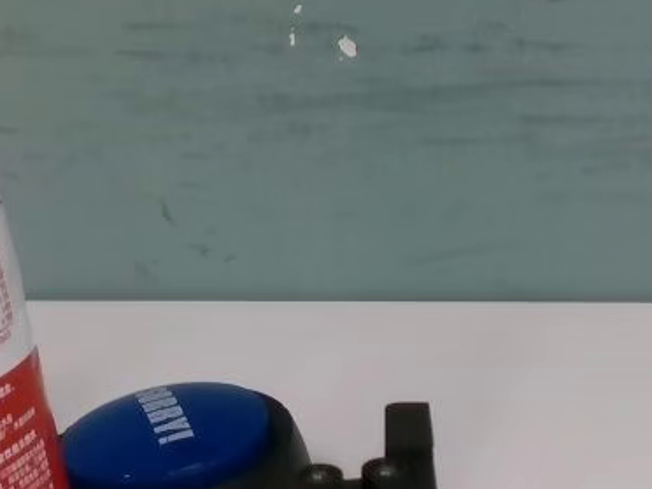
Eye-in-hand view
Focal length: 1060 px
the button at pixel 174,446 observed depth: 31.3 centimeters
